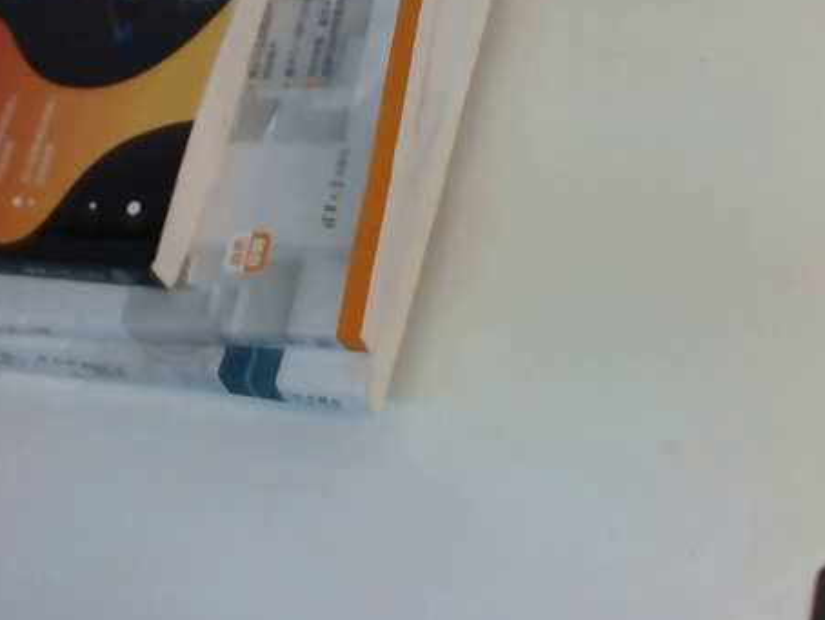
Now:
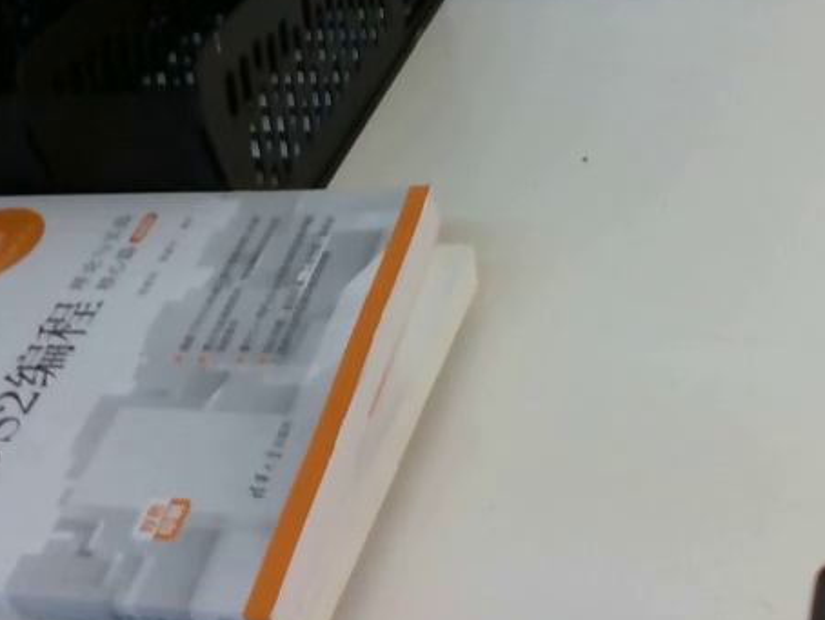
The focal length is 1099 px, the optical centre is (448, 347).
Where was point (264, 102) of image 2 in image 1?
out of view
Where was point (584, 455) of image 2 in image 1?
[619, 145]
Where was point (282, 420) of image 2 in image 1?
[339, 148]
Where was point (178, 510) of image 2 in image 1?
[261, 243]
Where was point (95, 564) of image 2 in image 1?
[197, 296]
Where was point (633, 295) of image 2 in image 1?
out of view
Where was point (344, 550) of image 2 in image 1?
[410, 261]
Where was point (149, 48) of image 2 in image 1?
out of view
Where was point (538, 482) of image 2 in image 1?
[578, 176]
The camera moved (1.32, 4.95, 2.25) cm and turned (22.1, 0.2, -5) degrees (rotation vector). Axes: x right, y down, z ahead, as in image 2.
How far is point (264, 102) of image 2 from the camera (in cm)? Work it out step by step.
Same point in image 1: out of view, so can't triangulate
Depth ≈ 45.1 cm
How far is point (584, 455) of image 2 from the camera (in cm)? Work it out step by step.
Same point in image 1: (619, 145)
Lens distortion: small
Without the rotation = (619, 145) rotated by (-22.1, -0.2, 5) degrees = (614, 590)
Parallax in y = 590 − 455 = 135 px
Pixels from centre = 590 − 347 = 243 px
Depth = (focal length × move down − pixels from centre × move ahead) ÷ parallax = (1099 × 4.95 − 243 × 2.25) ÷ 135 = (5440.05 − 546.75) ÷ 135 = 4893.3 ÷ 135 = 36.2 cm
